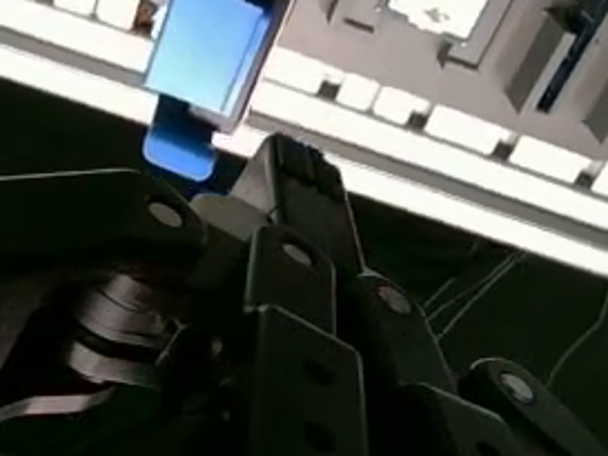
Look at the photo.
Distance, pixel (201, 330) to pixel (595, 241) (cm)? 33.1 cm
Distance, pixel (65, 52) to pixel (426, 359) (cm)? 27.7 cm
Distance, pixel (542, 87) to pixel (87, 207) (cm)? 26.0 cm
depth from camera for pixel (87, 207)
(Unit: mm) 107 mm
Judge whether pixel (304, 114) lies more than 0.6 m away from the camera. no
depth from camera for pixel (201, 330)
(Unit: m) 0.113 m
